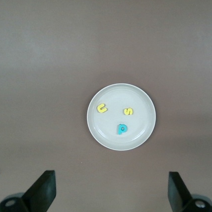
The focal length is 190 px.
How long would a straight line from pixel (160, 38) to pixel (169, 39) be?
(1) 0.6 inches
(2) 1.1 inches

2

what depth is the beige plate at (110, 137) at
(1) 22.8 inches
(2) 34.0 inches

1

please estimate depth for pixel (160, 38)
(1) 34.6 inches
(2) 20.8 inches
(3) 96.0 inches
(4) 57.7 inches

2

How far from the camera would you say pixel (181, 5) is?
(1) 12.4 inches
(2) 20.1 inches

2

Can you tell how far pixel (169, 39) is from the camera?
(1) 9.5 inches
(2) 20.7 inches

2

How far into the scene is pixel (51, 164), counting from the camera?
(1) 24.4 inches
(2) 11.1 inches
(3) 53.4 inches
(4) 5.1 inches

1

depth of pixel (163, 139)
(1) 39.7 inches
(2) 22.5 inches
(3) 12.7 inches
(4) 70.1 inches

2

